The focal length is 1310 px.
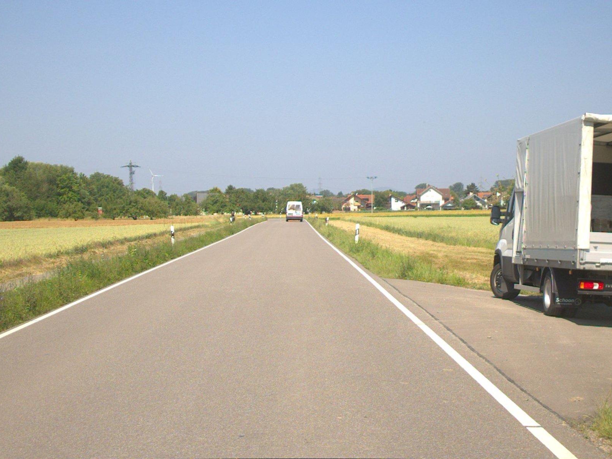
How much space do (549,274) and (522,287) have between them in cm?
130

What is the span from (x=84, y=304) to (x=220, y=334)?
662 centimetres

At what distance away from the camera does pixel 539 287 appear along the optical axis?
68.8ft

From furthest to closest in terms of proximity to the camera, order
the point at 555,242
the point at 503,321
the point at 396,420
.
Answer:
the point at 555,242 > the point at 503,321 > the point at 396,420

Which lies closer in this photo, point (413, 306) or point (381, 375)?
point (381, 375)

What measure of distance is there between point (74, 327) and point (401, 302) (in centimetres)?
561

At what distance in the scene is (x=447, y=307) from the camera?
65.2ft

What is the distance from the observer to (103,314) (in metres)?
19.5

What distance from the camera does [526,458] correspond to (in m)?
8.09

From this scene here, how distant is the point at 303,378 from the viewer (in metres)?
11.6

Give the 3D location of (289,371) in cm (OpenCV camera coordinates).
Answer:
(-15, 129, 1202)

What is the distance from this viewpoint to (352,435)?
8.73 metres

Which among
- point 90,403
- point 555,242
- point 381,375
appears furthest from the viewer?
point 555,242

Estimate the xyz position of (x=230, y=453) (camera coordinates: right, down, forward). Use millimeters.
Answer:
(-459, 1361, 8013)

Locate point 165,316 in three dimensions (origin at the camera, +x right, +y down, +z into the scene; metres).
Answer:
(-1.97, 1.22, 18.33)

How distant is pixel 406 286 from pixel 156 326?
892 cm

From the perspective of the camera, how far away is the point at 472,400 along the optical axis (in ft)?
34.0

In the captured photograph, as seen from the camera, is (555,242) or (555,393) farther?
(555,242)

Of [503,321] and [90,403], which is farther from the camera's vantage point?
[503,321]

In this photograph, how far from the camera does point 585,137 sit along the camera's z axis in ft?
59.7

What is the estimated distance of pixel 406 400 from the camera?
33.9 ft

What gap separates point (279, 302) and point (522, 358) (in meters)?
7.40

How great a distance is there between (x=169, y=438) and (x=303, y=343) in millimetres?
5833
